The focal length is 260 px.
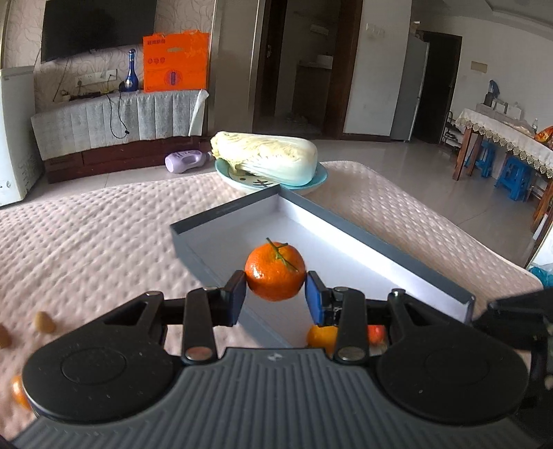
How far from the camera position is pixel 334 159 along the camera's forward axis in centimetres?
219.7

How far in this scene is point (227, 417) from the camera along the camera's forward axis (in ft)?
0.127

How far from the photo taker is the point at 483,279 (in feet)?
0.947

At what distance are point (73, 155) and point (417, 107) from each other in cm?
386.6

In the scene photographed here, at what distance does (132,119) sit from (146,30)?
2.384 feet

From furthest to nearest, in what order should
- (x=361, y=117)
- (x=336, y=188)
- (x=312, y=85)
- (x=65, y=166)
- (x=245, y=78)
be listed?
(x=312, y=85) → (x=361, y=117) → (x=245, y=78) → (x=65, y=166) → (x=336, y=188)

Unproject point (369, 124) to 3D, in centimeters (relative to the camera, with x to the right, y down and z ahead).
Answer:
(109.2, -107.7, 275.0)

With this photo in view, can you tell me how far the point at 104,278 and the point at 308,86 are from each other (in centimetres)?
342.3

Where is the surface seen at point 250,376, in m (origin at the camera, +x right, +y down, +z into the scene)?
(-0.006, 0.036, 0.050)

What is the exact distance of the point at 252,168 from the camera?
44.7cm

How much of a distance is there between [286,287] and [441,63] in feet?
14.944

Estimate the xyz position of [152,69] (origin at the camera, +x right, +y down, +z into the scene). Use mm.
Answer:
(-752, -897, 1253)

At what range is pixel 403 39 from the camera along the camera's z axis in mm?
2228

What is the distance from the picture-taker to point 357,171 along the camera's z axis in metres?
0.587

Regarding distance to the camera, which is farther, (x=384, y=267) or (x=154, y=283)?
(x=384, y=267)

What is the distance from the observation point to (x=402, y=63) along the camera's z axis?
7.953 feet

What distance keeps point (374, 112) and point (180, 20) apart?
225.7 centimetres

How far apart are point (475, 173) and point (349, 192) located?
11.218 feet

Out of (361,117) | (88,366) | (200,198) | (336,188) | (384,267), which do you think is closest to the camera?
(88,366)

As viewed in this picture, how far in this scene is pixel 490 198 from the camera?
81.26 inches

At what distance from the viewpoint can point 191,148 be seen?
1638 mm

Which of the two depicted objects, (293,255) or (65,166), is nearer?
(293,255)

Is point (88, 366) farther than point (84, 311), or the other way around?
point (84, 311)
